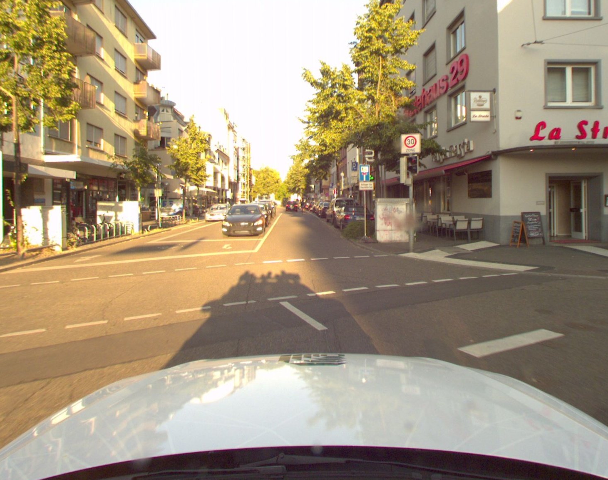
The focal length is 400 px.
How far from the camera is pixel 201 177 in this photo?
109 ft

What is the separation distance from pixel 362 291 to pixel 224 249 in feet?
22.3

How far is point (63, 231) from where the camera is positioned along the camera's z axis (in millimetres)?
13810

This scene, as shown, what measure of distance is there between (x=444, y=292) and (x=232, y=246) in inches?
326

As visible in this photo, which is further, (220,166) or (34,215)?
(220,166)

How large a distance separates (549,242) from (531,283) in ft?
24.1

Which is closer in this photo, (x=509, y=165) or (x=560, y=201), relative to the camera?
(x=509, y=165)

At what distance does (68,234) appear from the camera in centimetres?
1437

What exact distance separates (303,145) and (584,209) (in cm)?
2116

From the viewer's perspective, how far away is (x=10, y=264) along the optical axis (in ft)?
36.2

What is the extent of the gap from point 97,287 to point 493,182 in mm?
12846

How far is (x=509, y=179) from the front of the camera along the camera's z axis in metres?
13.8

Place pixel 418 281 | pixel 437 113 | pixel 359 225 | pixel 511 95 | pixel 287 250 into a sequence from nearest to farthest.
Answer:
pixel 418 281
pixel 287 250
pixel 511 95
pixel 359 225
pixel 437 113

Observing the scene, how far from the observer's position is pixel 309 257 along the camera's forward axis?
36.0ft

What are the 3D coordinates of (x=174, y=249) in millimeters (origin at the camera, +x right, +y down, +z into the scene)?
(-4234, 265, 13346)

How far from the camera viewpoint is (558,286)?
7172 millimetres

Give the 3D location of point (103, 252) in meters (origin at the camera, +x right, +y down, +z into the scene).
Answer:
(-6.64, 0.37, 13.52)

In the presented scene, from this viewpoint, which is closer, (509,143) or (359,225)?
(509,143)

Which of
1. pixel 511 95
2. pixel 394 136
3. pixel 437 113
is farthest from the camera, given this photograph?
pixel 437 113

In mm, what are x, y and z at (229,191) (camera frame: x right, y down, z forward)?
(-14222, -9357, 76289)

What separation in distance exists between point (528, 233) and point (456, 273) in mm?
6847

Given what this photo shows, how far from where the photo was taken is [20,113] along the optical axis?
1252 cm

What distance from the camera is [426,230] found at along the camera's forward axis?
19011mm
